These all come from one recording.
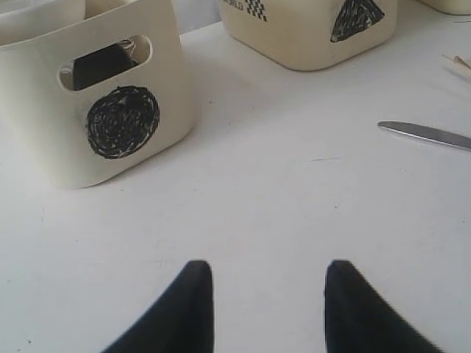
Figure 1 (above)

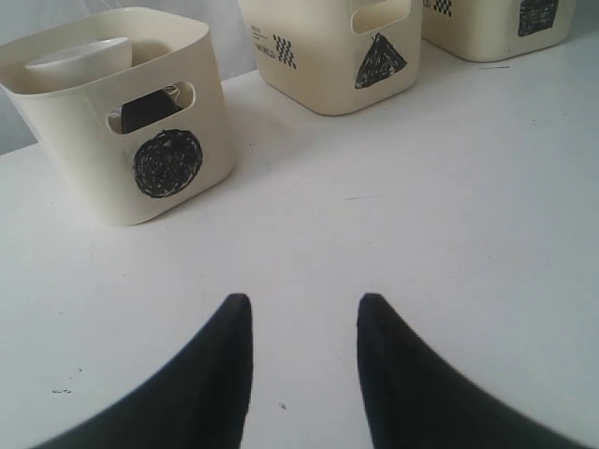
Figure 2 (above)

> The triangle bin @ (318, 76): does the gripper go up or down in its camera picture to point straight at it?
up
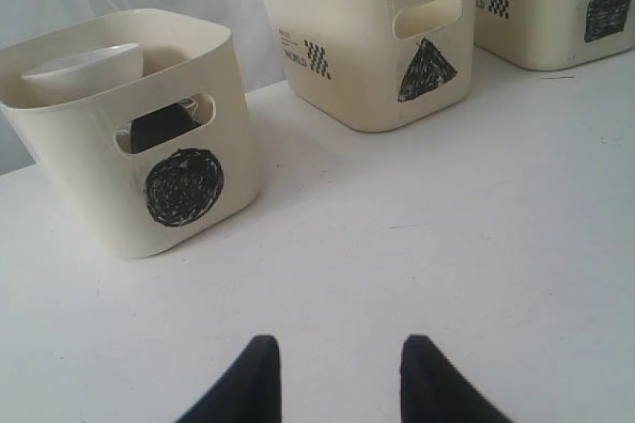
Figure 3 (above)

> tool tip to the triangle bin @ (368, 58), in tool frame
right: 0.031 meters, then up: 0.052 meters, then forward: 0.410 meters
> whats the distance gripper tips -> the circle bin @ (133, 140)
0.324 meters
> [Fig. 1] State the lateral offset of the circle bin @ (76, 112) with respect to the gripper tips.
left: 0.148 meters
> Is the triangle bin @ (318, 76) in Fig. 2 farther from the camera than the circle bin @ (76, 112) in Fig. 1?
yes
